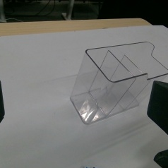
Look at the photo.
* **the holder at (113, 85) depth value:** 17.3 cm
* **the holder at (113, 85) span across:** 14.9 cm
